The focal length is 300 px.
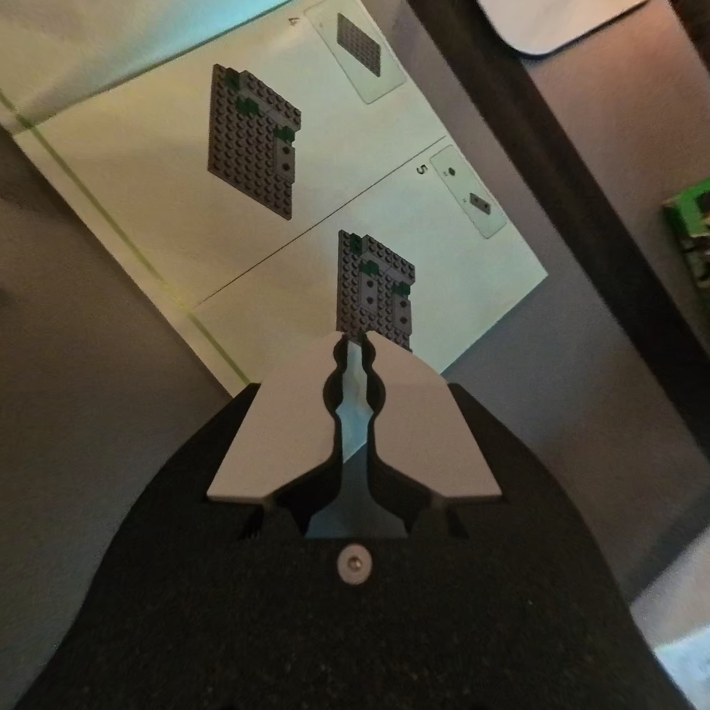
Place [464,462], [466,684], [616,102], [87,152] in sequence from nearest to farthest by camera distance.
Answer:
[466,684] < [464,462] < [87,152] < [616,102]

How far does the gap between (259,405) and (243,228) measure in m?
0.095

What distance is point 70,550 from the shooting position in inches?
4.74

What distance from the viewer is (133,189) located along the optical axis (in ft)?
0.432

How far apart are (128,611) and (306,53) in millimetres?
222

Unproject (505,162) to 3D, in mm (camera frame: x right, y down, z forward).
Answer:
(90, -115, 178)

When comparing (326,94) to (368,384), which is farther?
(326,94)

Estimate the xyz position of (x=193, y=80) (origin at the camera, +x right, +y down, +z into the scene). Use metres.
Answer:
(-0.076, -0.129, 0.140)

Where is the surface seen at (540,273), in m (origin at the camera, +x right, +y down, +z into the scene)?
(0.110, -0.048, 0.176)

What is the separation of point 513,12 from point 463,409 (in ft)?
0.836

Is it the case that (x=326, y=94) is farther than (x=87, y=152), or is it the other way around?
(x=326, y=94)

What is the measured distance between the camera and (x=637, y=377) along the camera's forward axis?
18.6 centimetres

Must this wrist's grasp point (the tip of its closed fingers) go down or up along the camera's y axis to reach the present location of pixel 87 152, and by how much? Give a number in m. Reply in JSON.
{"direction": "up", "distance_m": 0.079}

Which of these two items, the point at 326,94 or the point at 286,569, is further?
the point at 326,94

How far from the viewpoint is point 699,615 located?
142 mm

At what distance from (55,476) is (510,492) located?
167 millimetres

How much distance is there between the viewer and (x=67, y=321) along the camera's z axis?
0.414 ft

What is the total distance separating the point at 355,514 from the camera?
0.145 m

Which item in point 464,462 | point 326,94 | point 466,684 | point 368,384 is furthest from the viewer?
point 326,94

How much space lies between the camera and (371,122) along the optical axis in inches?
6.24

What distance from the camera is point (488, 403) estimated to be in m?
0.164

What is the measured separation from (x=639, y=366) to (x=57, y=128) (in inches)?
12.93

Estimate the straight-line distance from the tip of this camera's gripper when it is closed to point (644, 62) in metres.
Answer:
0.288

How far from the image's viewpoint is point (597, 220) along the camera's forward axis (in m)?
0.189

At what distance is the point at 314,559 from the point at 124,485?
0.120 meters

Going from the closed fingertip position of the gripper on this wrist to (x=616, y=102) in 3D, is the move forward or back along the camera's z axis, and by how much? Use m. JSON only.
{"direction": "forward", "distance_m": 0.055}

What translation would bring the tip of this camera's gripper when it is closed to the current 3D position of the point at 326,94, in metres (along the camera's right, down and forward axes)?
(-0.015, -0.126, 0.010)
